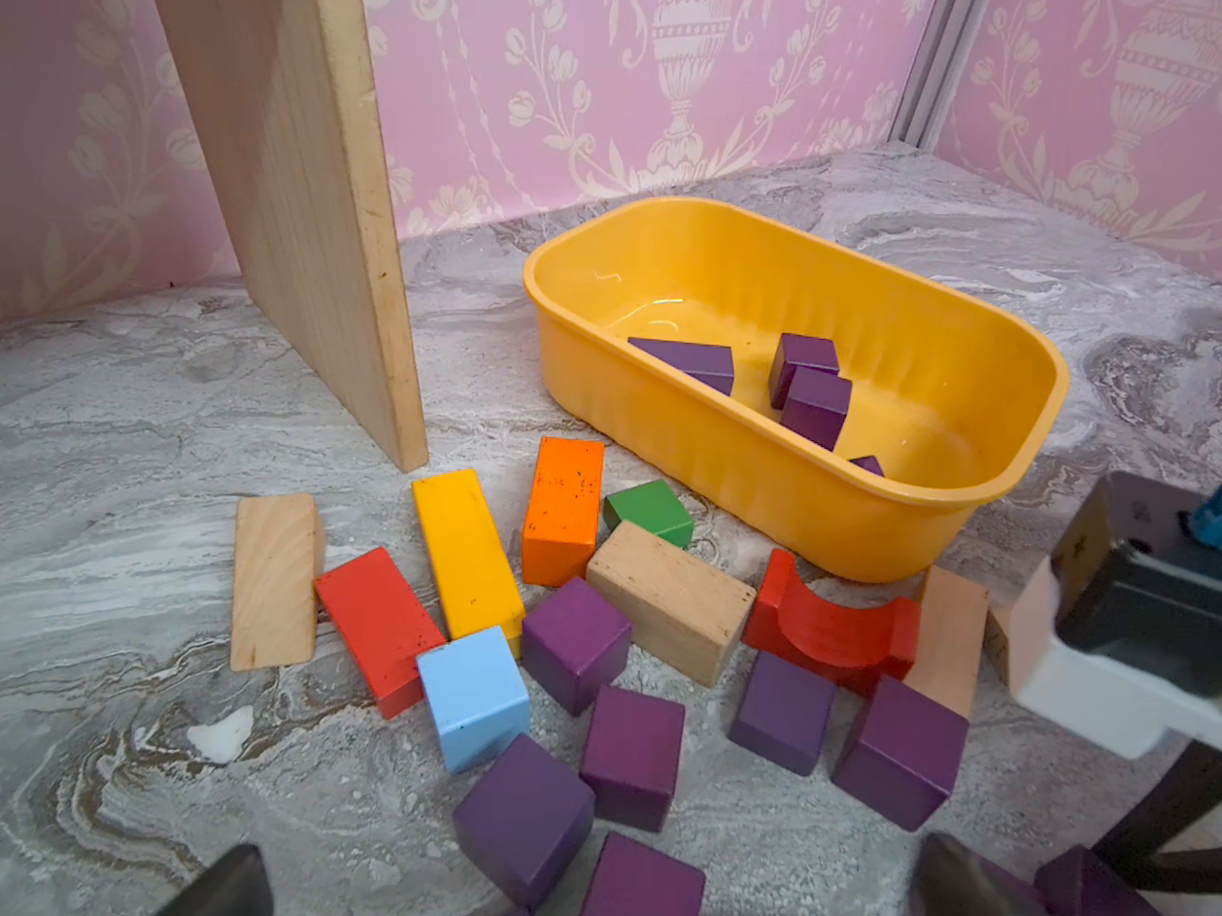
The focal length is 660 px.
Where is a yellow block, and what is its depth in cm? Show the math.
Position in the image: (481, 598)
Edge pixels: (435, 576), (506, 557)
Span in pixels = sqrt((506 - 435)**2 + (576 - 557)**2) = 73 px
Real span ~ 2.9 cm
Distance from the camera = focal length * real span / span in pixels = 660 * 2.9 / 73 = 26.2 cm
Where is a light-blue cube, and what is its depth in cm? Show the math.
Position in the image: (468, 671)
Edge pixels: (432, 714), (522, 682)
Span in pixels = sqrt((522 - 432)**2 + (714 - 682)**2) = 96 px
Real span ~ 3.0 cm
Distance from the camera = focal length * real span / span in pixels = 660 * 3.0 / 96 = 20.6 cm
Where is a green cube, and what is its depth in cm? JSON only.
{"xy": [649, 505], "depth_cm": 29.5}
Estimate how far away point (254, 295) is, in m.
0.411
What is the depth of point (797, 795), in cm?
22.7
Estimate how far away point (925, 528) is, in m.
0.247
